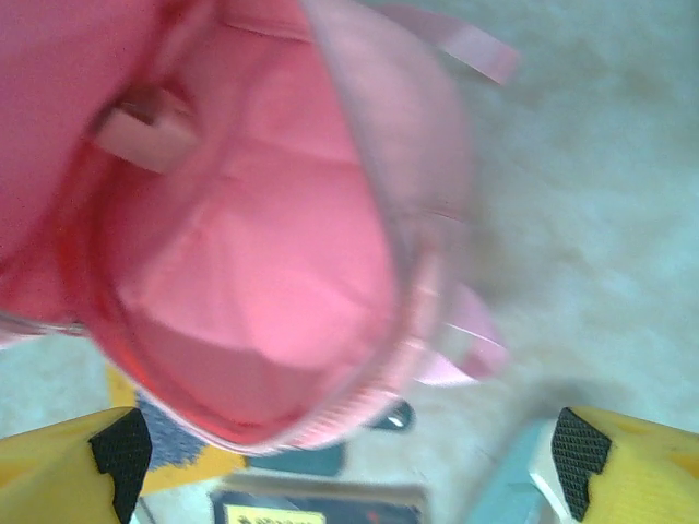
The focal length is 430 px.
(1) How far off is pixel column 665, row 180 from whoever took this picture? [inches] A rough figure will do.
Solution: 11 in
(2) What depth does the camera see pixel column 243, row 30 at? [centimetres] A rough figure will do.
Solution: 36 cm
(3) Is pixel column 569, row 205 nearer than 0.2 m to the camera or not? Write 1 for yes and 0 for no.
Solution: 0
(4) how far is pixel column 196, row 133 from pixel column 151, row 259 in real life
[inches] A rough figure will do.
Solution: 5 in
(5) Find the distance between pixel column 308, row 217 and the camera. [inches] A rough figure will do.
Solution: 11 in
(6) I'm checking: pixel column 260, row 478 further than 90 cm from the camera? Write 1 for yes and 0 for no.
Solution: 0
